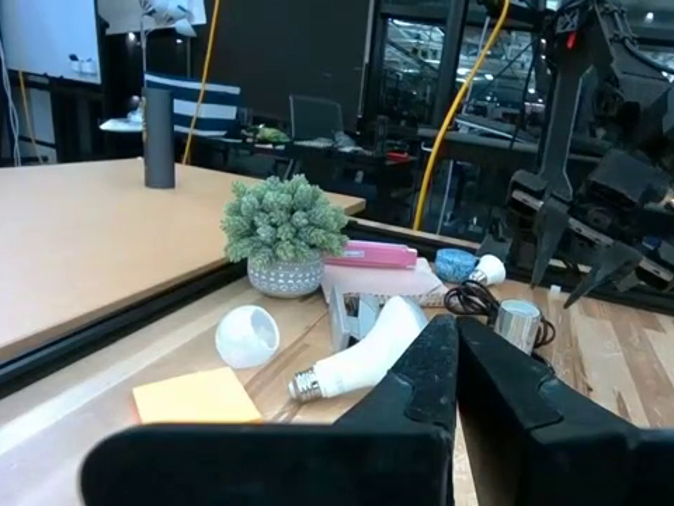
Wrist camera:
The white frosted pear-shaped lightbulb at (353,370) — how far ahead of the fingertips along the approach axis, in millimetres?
I'd say 230 millimetres.
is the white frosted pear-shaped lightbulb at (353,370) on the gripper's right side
No.
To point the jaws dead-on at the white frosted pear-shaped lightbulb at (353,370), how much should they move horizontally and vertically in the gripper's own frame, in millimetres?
Shift 53 millimetres to the left and 164 millimetres down.
